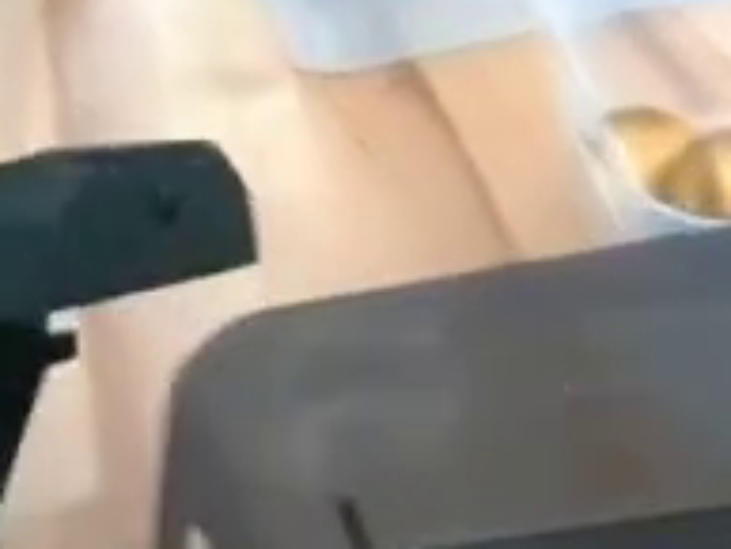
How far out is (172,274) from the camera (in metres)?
0.179

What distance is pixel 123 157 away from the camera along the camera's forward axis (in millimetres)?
173

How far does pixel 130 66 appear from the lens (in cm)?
52.1

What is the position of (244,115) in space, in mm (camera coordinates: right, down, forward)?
(-47, -59, 474)

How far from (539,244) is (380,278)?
50 mm

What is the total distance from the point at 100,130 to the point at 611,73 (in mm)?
194

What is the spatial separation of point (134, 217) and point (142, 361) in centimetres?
21.7

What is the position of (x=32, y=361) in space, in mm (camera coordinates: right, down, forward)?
(-60, 16, 215)

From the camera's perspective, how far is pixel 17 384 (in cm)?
22.4

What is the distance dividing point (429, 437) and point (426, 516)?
0.025 meters

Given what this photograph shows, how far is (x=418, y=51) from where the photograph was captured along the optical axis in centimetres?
47.8

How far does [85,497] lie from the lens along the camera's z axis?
0.342m

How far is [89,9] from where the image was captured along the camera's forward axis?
568 mm

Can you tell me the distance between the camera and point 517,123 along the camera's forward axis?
1.438ft

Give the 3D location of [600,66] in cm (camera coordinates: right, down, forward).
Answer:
(8.2, -7.2, 45.4)

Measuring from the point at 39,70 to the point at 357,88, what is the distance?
15.3 centimetres

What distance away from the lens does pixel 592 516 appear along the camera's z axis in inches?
11.56
